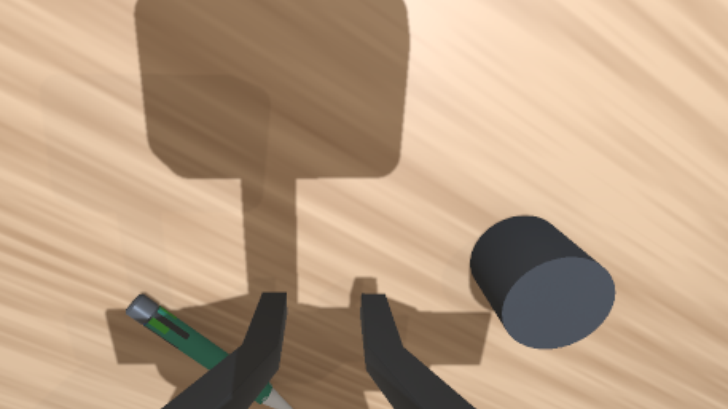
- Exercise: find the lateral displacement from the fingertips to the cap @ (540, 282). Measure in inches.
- Right: 2.7 inches
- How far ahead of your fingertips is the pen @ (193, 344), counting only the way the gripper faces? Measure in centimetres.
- 0.8 centimetres
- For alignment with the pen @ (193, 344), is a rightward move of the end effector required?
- No
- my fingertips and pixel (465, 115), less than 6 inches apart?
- Yes
